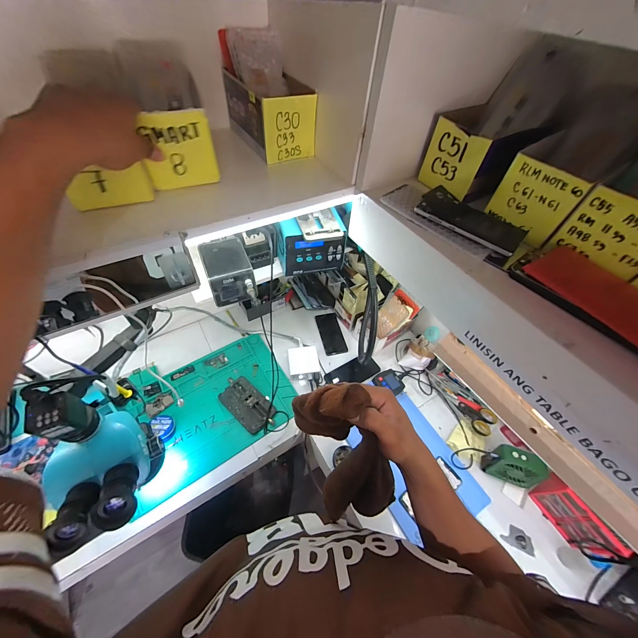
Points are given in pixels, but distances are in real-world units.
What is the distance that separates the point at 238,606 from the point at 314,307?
2.522 ft

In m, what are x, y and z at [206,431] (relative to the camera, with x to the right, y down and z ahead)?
(-0.291, 0.290, 0.699)

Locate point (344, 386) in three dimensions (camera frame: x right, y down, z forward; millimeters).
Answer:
(29, 76, 304)

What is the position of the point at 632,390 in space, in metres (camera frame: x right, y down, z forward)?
(0.283, 0.065, 0.245)

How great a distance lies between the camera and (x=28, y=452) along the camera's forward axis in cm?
64.0

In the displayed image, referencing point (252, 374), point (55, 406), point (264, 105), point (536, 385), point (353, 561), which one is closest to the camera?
point (353, 561)

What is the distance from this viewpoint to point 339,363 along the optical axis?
840 millimetres

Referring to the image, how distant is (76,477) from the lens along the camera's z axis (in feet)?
1.28

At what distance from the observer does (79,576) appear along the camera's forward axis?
1.729ft

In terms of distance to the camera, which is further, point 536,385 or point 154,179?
point 154,179

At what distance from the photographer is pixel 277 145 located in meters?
0.46

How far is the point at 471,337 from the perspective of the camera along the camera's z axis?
37.2cm

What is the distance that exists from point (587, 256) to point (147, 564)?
5.318 feet

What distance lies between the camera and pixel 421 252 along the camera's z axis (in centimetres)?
38.4

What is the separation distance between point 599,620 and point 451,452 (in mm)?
495

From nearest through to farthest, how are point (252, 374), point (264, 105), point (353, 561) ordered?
1. point (353, 561)
2. point (264, 105)
3. point (252, 374)

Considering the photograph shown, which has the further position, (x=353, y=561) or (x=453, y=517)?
(x=453, y=517)

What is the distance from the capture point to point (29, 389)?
32.9cm

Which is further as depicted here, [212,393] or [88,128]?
[212,393]

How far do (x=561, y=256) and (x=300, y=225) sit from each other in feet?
1.42

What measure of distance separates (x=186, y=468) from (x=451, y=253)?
719 millimetres

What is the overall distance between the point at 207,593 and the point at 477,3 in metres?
0.50

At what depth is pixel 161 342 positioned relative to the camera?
33.03 inches
